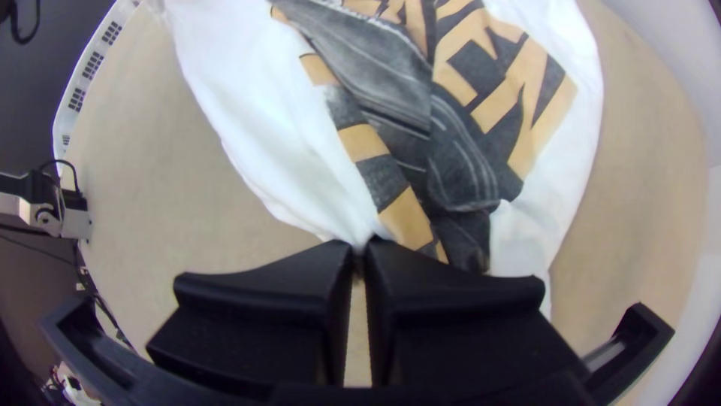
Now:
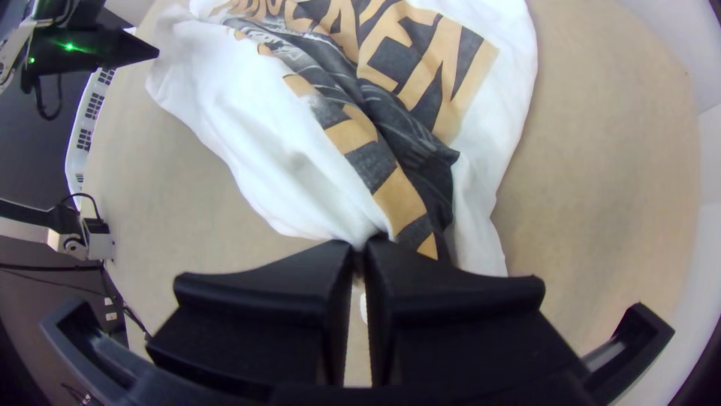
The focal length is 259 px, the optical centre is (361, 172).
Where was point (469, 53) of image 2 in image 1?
[553, 83]
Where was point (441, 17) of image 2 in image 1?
[527, 37]
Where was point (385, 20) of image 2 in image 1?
[470, 22]
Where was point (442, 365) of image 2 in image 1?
on the gripper
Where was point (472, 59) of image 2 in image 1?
[555, 90]
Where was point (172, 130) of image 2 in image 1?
[175, 104]
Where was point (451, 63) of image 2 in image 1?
[534, 88]
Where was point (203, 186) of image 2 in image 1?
[206, 180]
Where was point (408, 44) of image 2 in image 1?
[494, 56]
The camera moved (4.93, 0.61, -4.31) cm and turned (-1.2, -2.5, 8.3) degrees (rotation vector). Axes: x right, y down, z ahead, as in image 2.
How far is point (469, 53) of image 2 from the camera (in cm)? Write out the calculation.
Match in image 1: (553, 83)
Lens distortion: too large to triangulate
Depth ≈ 17.9 cm
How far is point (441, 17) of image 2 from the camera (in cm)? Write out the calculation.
Match in image 1: (527, 37)
Lens distortion: too large to triangulate
Depth ≈ 18.5 cm
